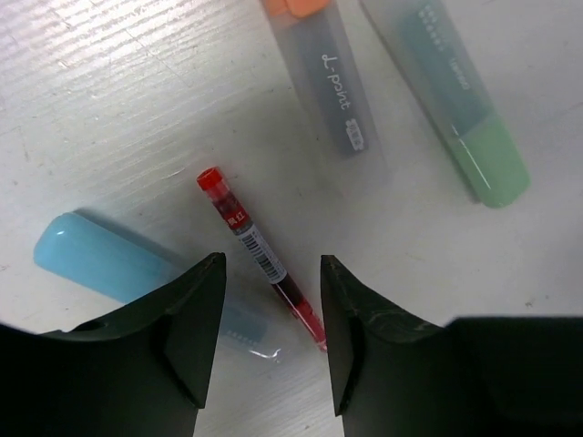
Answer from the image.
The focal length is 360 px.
Left or right of the claw is the thin red pen at column 211, row 181?
left
Please say if the mint green marker at column 422, row 38 is on the left or right of the tool.
right
What depth would a depth sensor at the camera report for the thin red pen at column 211, row 181 (centimeters)? Just the number.
14
From the tips of the fingers, how far forward along the approach axis is the mint green marker at column 422, row 38 (centimeters)? Just the number.
6
